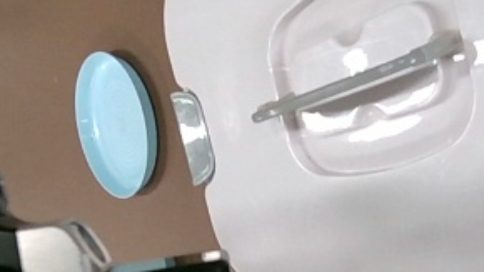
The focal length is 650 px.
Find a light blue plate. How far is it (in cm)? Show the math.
Pixel: (112, 102)
Opposite edges: (104, 52), (128, 195)
Size in pixels = sqrt((128 - 104)^2 + (195 - 52)^2) = 145 px
True size ≈ 18.2 cm
Distance = focal length * true size / size in pixels = 650 * 18.2 / 145 = 81.6 cm
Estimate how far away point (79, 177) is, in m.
0.961
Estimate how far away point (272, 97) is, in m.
0.374
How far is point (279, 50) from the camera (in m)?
0.365
